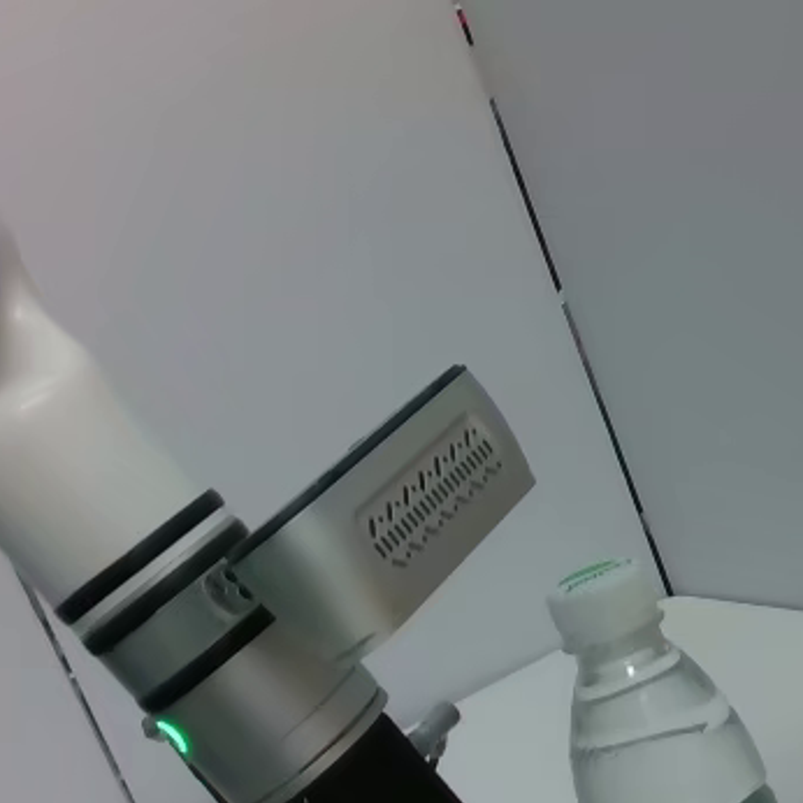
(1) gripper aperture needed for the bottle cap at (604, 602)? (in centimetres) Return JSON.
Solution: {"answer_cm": 3.2}
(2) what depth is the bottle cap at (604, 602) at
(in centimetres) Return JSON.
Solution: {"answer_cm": 41.8}
